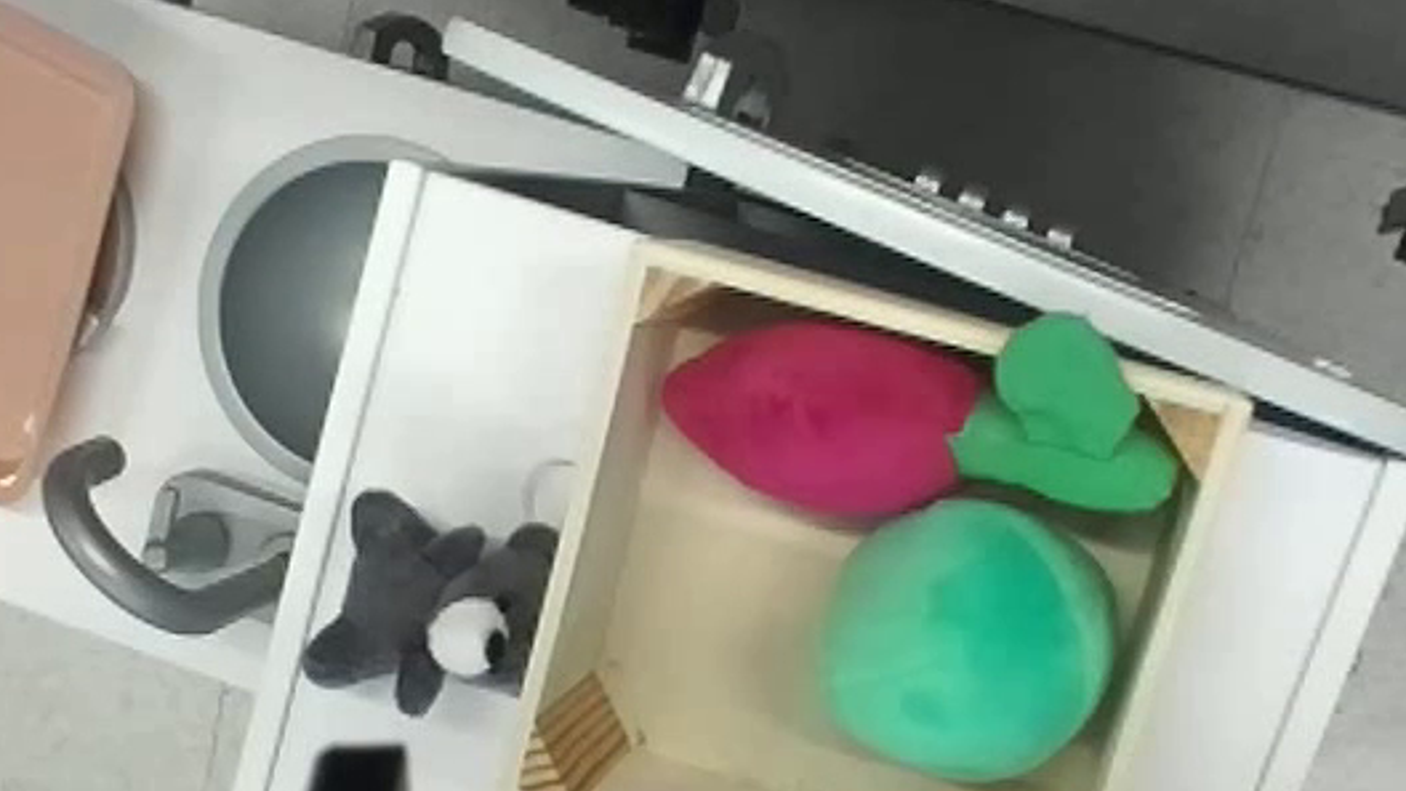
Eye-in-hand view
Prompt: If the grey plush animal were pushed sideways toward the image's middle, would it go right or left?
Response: Right.

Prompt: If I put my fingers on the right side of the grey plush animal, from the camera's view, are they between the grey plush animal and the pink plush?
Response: Yes.

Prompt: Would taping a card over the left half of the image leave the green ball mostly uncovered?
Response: Yes.

